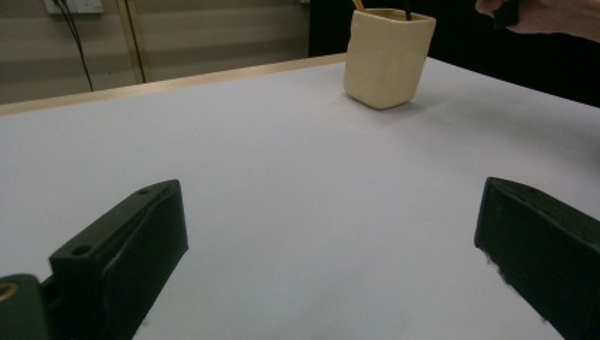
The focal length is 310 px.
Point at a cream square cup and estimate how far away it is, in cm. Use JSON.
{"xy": [388, 46], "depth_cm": 35.7}
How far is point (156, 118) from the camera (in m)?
0.349
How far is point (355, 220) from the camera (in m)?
0.239
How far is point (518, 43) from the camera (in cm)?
75.0
